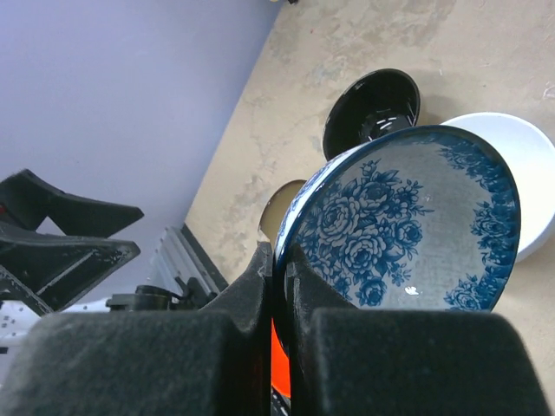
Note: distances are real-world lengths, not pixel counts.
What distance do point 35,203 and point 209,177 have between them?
386 mm

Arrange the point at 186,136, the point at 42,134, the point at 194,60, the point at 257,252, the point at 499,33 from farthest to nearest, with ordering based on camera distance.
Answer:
the point at 186,136
the point at 194,60
the point at 42,134
the point at 499,33
the point at 257,252

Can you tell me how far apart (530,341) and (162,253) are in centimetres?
69.7

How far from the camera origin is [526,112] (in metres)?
0.28

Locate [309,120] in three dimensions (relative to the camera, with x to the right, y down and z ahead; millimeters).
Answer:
(38, -137, 504)

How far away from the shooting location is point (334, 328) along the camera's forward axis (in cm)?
3.4

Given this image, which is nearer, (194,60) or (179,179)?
(194,60)

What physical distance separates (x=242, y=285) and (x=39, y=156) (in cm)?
65.2

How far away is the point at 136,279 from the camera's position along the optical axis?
78.1 centimetres

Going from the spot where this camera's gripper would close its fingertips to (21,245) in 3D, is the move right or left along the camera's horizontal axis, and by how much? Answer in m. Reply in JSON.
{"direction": "left", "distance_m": 0.194}

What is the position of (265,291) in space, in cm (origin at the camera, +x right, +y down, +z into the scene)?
(-0.5, 2.1, 9.2)

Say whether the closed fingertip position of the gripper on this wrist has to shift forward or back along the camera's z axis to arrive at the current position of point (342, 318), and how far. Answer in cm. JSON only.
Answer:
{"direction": "back", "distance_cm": 11.5}

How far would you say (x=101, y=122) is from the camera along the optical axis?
2.015ft

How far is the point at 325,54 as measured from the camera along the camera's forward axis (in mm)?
517

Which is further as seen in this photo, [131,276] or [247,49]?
[131,276]

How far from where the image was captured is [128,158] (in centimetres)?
66.0

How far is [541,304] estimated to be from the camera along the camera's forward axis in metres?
0.24

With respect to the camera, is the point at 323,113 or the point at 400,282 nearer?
the point at 400,282

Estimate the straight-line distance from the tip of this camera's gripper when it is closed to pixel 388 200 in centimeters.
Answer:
5.7

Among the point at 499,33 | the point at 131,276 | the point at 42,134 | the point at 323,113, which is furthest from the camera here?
the point at 131,276

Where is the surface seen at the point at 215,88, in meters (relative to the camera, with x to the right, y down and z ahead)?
(-0.139, -0.253, 0.693)

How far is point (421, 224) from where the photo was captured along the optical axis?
17.1cm

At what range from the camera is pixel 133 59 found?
0.60 metres

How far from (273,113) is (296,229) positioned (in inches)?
19.34

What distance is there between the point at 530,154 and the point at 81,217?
1.338ft

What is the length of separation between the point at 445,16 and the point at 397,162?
323 mm

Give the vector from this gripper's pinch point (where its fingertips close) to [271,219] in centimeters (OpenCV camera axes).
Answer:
(-1.3, -0.7, 27.7)
